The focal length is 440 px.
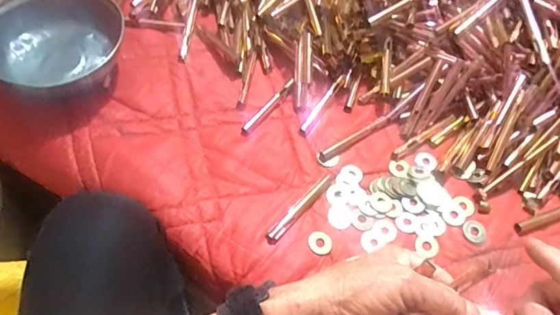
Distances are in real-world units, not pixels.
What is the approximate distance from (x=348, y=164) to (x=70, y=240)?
26.3cm

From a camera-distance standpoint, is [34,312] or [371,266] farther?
[34,312]

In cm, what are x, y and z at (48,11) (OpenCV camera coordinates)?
(-25.6, -16.1, 48.4)

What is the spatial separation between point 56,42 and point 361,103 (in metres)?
0.351

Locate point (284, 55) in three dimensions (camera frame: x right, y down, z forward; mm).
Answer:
(5, -119, 511)

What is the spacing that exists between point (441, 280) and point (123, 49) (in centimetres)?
40.4

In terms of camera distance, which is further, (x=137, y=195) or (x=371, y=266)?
(x=137, y=195)

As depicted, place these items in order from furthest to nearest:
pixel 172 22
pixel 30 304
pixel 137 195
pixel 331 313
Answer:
pixel 172 22 → pixel 137 195 → pixel 30 304 → pixel 331 313

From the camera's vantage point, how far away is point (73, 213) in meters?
0.347

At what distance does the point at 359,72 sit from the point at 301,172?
151mm

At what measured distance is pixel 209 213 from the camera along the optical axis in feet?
1.322

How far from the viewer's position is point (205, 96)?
478 mm

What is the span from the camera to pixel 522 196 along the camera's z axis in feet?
1.448

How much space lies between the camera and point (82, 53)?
0.481 m

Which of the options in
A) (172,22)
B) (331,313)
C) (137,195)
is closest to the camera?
(331,313)

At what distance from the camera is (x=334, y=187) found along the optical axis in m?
0.430

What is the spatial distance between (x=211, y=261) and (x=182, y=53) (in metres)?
0.245

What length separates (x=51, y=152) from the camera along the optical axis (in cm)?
43.7

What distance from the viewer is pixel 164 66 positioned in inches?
19.55

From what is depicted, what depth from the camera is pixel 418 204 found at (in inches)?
16.70

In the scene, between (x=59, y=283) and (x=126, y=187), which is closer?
(x=59, y=283)

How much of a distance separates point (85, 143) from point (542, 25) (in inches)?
19.01

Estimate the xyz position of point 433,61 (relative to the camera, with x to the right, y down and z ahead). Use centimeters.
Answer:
(17.1, -10.6, 48.5)
